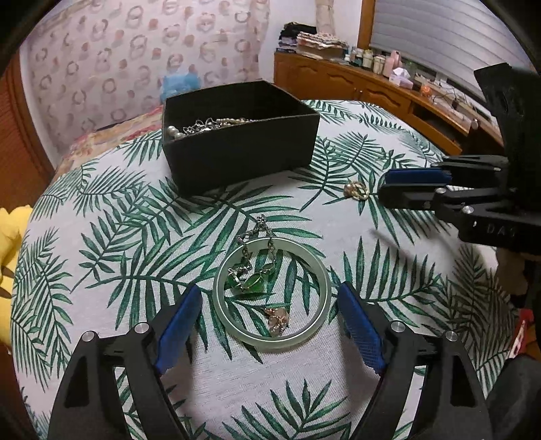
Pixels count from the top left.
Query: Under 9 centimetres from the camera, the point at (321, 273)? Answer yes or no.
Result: No.
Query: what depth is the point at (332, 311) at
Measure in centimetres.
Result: 11.8 centimetres.
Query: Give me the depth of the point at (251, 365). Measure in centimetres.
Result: 9.8 centimetres.
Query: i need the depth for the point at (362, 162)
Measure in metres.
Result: 0.209 metres.
